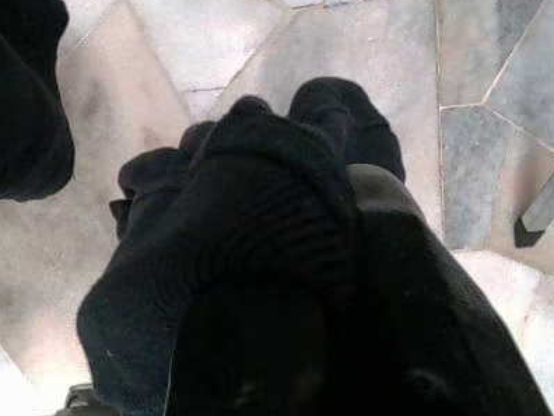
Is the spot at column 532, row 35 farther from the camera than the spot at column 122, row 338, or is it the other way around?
The spot at column 532, row 35
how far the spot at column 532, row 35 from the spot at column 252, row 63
Approx. 32.4 centimetres
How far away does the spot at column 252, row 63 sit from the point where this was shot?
Approx. 63.7 centimetres
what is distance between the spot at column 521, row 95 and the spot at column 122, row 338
Approx. 68.5 centimetres
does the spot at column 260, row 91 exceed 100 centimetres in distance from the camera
No
